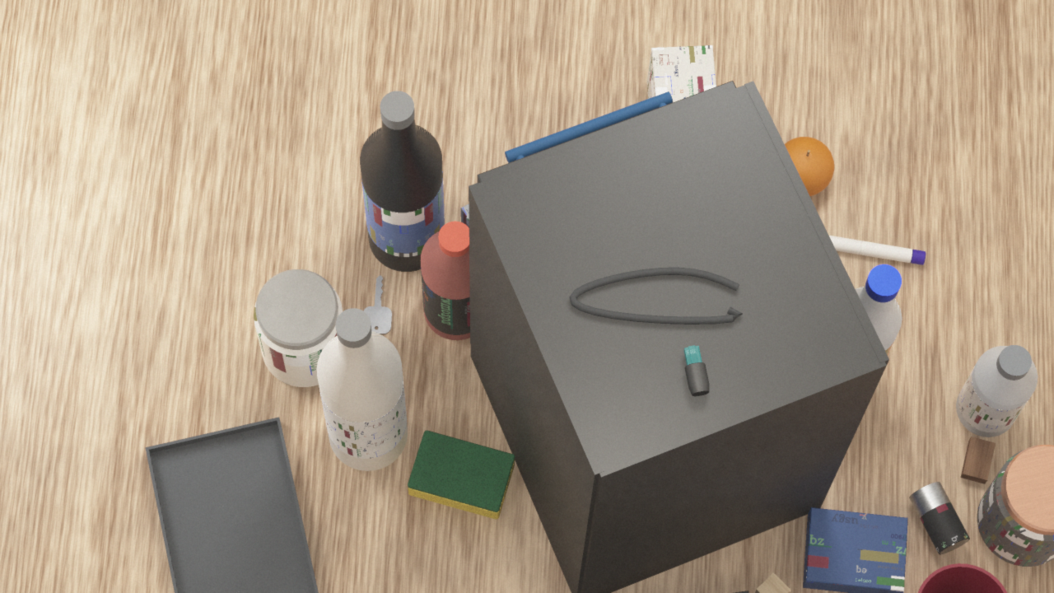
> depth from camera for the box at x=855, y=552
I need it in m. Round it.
The box at x=855, y=552 has a depth from the camera of 2.3 m.
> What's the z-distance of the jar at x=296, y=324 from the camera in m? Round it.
The jar at x=296, y=324 appears at a camera distance of 2.3 m.
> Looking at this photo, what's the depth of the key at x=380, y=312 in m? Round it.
The depth of the key at x=380, y=312 is 2.4 m.
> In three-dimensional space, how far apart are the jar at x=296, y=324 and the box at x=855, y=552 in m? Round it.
Straight-line distance, the jar at x=296, y=324 to the box at x=855, y=552: 0.6 m.
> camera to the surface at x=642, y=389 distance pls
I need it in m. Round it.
The surface at x=642, y=389 has a depth from the camera of 2.0 m.
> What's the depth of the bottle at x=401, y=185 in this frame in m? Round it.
The camera is separated from the bottle at x=401, y=185 by 2.3 m.
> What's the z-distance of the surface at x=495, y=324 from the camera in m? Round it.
The surface at x=495, y=324 sits 2.2 m from the camera.
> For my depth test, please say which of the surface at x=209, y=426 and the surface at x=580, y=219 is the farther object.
Ranking the surface at x=209, y=426 and the surface at x=580, y=219 by depth, the farther comes out as the surface at x=209, y=426.
